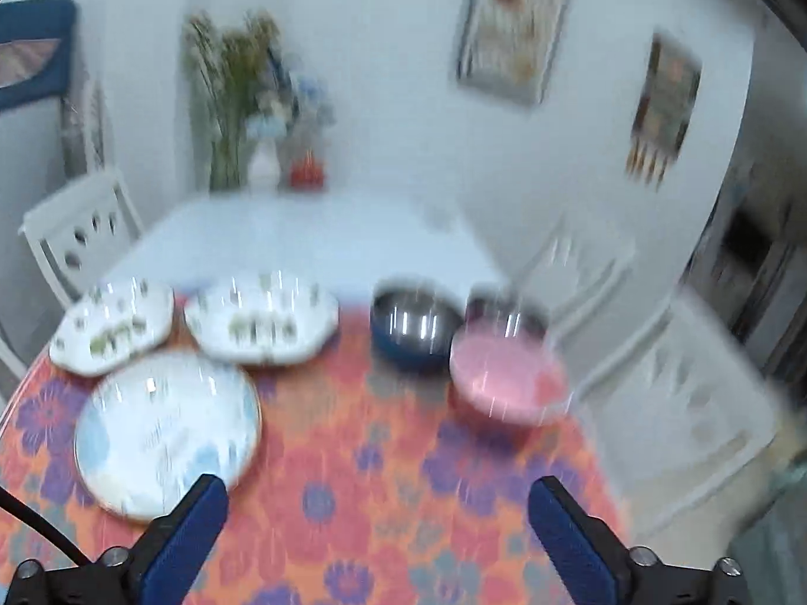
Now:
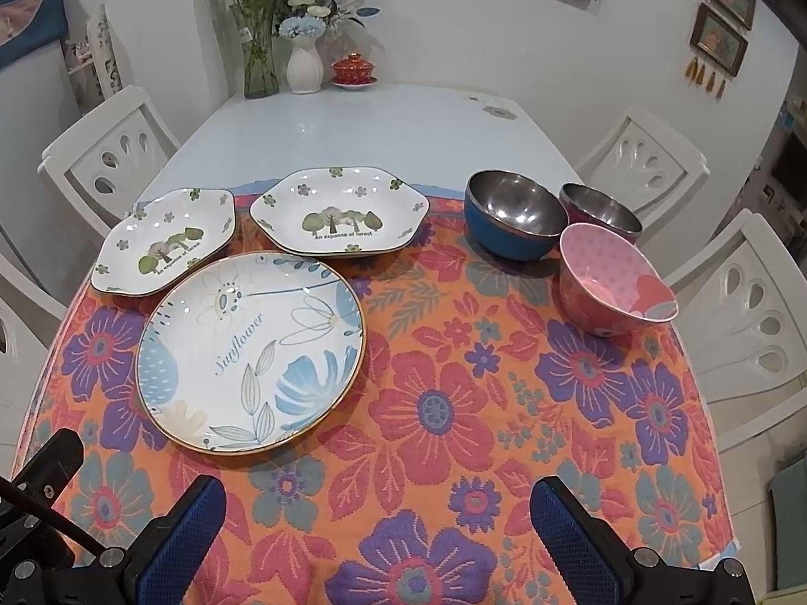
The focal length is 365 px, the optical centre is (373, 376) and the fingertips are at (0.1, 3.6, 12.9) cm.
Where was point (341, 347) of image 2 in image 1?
[241, 442]
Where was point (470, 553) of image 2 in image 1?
out of view
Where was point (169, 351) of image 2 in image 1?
[104, 426]
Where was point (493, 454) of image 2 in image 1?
[370, 543]
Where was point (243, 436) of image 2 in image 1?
[154, 507]
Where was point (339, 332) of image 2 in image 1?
[241, 429]
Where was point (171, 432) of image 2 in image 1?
[98, 495]
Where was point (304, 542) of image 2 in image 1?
[195, 600]
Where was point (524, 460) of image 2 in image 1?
[400, 550]
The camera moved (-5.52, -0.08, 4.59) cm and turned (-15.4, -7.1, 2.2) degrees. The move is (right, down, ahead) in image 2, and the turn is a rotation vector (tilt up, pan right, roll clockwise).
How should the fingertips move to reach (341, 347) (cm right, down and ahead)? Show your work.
In image 1: (241, 442)
Lens distortion: too large to triangulate
Estimated depth ~ 29.7 cm
Right of the camera = (x - centre x) * depth / focal length = (341 - 373) * 29.7 / 365 = -2.6 cm
Down from the camera = (y - centre y) * depth / focal length = (347 - 376) * 29.7 / 365 = -2.4 cm
From the fingertips = (right, down, depth) - fingertips = (-2.6, -2.4, 29.7) - (0.1, 3.6, 12.9) = (-2.7, -6.0, 16.8) cm
Between the fingers? no
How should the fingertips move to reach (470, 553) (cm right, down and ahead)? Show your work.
In image 1: out of view, so can't triangulate
Estimated depth ~ 23.0 cm
Right of the camera ~ 6.9 cm
Down from the camera ~ 12.5 cm
From the fingertips = (right, down, depth) - fingertips = (6.9, 12.5, 23.0) - (0.1, 3.6, 12.9) = (6.8, 8.9, 10.1) cm
Between the fingers? no
